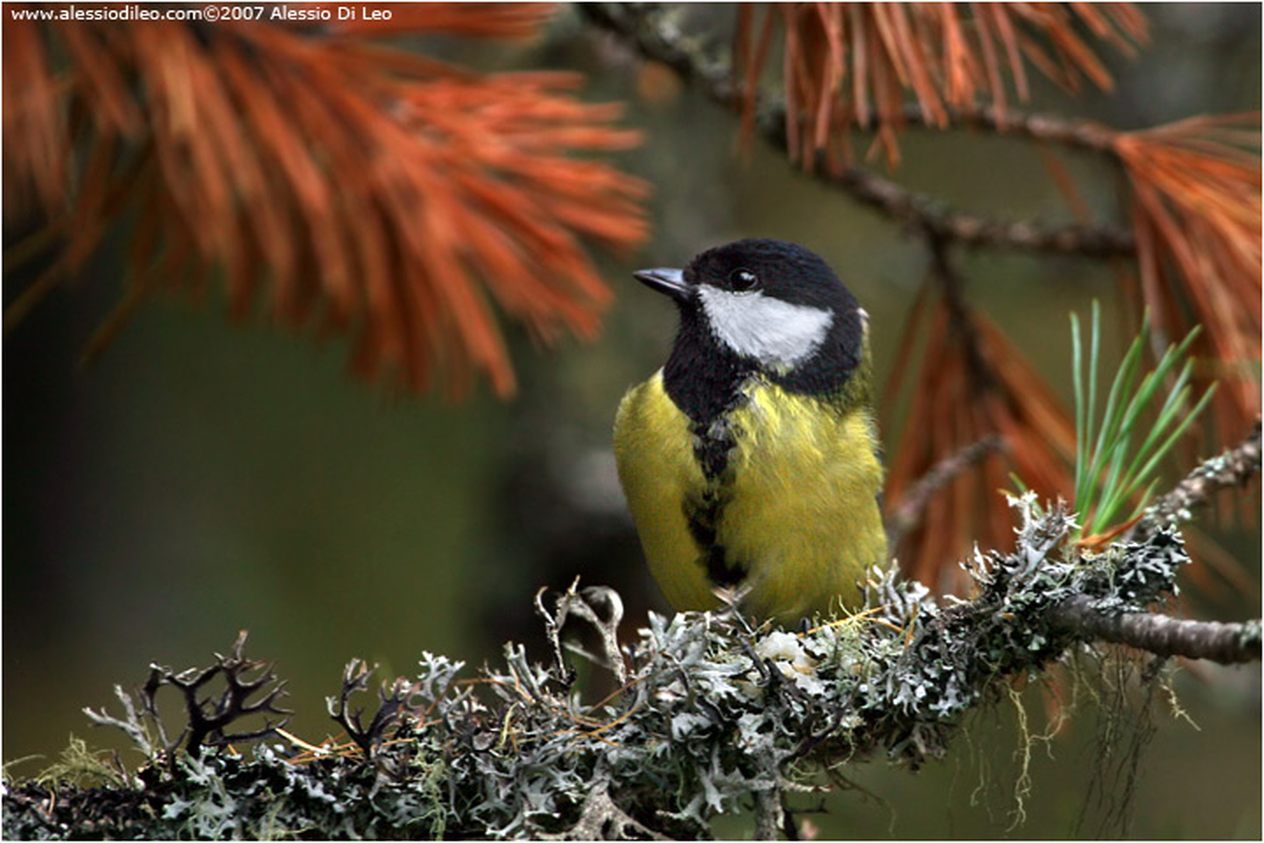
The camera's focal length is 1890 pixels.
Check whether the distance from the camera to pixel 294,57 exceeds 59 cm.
no
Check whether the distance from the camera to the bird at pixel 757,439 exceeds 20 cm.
yes
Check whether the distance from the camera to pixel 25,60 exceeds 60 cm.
no
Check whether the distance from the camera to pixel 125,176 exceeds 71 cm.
no
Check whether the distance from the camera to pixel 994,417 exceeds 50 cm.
no
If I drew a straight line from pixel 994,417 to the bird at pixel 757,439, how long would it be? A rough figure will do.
I get 6 cm.
